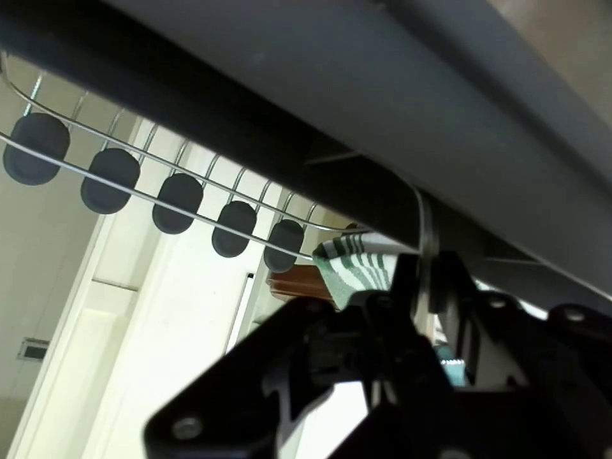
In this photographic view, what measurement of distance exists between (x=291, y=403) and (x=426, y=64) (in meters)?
0.082

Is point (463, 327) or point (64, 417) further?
point (64, 417)

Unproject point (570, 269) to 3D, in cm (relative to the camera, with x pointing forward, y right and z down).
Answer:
(13.8, 8.0, 1.2)

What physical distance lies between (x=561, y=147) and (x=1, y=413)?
295.9 cm

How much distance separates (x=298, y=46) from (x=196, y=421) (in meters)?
0.071

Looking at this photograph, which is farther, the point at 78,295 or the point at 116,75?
the point at 78,295

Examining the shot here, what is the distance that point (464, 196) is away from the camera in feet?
0.368

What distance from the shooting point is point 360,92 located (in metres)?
0.096

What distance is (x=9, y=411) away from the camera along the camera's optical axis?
2462 mm

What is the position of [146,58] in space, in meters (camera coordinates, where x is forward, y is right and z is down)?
(0.118, -0.039, -0.042)

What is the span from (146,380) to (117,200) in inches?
62.31

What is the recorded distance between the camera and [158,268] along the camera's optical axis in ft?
5.997

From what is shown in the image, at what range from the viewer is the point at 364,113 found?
9.6 cm

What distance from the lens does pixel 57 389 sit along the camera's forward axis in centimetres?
168.9

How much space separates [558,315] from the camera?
11.5 cm

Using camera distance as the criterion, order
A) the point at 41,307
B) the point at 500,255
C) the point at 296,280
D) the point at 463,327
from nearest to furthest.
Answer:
the point at 463,327 → the point at 500,255 → the point at 296,280 → the point at 41,307

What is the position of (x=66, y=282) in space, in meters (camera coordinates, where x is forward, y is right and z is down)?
(2.580, -1.269, 0.281)

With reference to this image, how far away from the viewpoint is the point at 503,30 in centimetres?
11.2

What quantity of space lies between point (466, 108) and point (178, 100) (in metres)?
0.073

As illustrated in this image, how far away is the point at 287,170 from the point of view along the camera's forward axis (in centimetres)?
14.1

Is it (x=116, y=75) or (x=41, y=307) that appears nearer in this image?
(x=116, y=75)

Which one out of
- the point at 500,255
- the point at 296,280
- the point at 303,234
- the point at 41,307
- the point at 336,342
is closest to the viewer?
the point at 336,342

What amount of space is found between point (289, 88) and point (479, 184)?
0.187 feet
